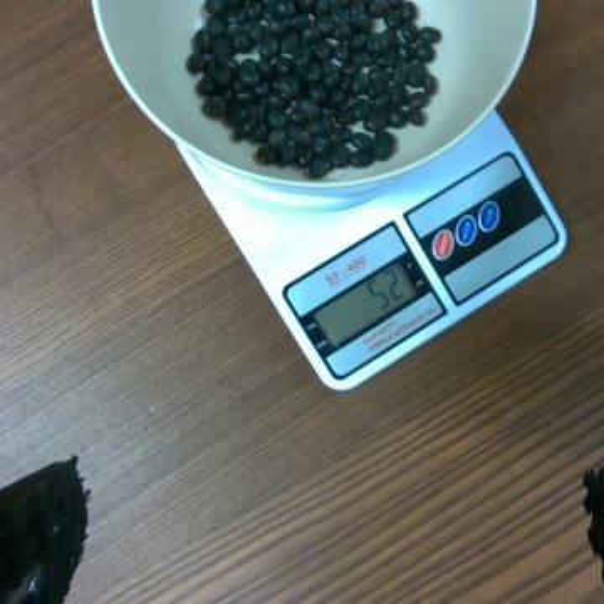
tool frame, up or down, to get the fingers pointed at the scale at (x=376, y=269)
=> down
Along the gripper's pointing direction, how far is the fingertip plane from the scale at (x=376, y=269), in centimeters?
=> 18.7 cm
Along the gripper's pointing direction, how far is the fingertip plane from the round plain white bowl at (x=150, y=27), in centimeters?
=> 19.1 cm
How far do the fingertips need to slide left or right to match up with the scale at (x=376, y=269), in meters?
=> right: 0.014 m
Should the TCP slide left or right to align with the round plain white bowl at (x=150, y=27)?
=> left
